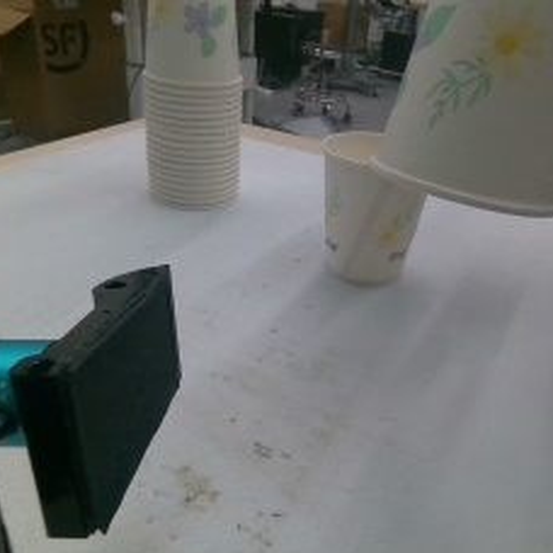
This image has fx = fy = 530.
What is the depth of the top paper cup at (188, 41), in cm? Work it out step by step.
Physical size: about 6.1 cm
Opposite edges: (146, 41), (236, 41)
Size in pixels = 236 - 146 = 90 px
Distance from the camera = focal length * physical size / size in pixels = 530 * 6.1 / 90 = 35.9 cm
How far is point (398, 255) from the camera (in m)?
0.33
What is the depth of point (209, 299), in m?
0.31
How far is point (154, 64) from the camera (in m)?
0.36
